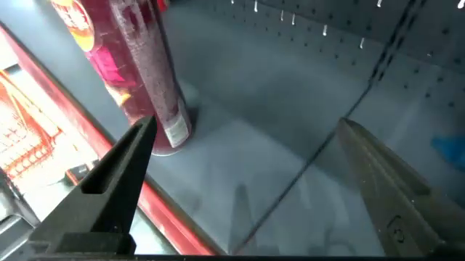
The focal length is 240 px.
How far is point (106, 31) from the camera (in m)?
0.157
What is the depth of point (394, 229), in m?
0.082
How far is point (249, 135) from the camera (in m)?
0.298
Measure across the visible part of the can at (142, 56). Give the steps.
True span ≈ 6.1 cm
Endpoints: (104, 82), (166, 41)
Span in the image = √((166 - 104)² + (82 - 41)²) = 74 px
